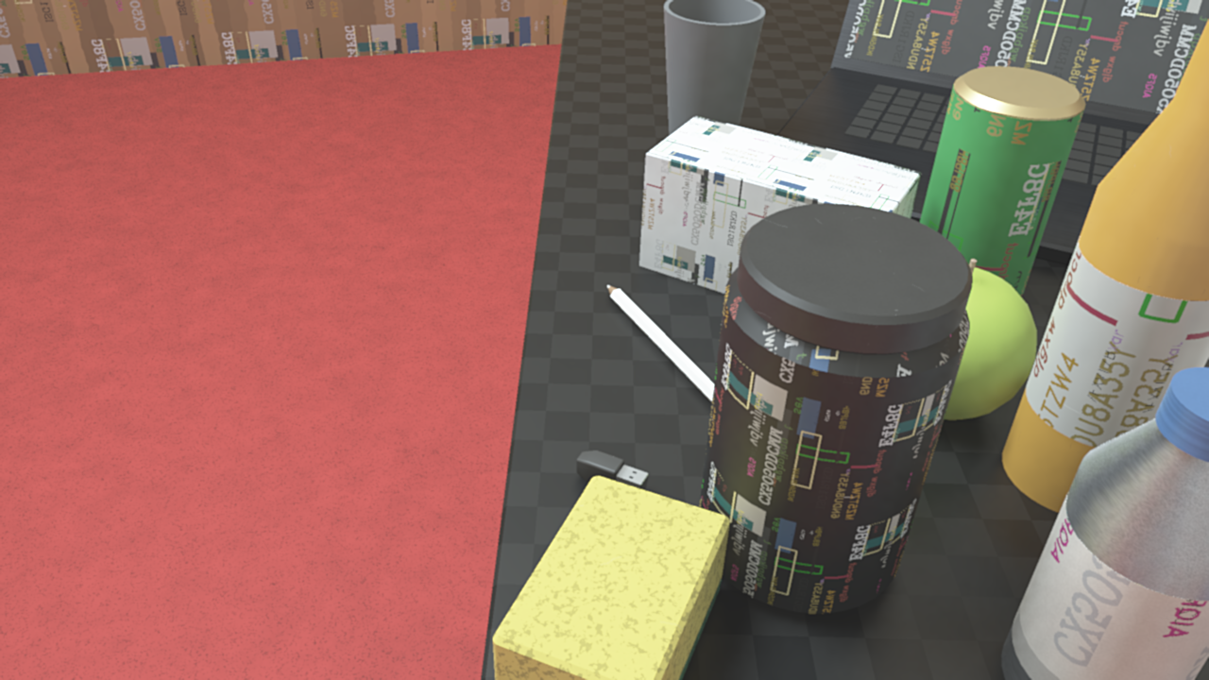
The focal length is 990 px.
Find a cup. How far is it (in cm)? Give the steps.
Pixel: (709, 58)
Edge pixels: (667, 68), (752, 68)
Size in pixels = 752 - 667 = 85 px
True size ≈ 5.9 cm
Depth = focal length * true size / size in pixels = 990 * 5.9 / 85 = 68.7 cm
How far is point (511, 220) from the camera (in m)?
2.431
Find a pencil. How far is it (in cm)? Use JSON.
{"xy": [663, 343], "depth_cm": 51.9}
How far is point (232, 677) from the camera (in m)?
1.362
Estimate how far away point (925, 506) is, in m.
0.436
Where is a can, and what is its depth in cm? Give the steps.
Pixel: (1001, 165)
Edge pixels: (937, 153), (1056, 192)
Size in pixels = sqrt((1056 - 937)^2 + (192 - 153)^2) = 125 px
True size ≈ 6.5 cm
Depth = focal length * true size / size in pixels = 990 * 6.5 / 125 = 51.5 cm
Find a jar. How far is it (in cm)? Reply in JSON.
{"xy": [830, 399], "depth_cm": 31.9}
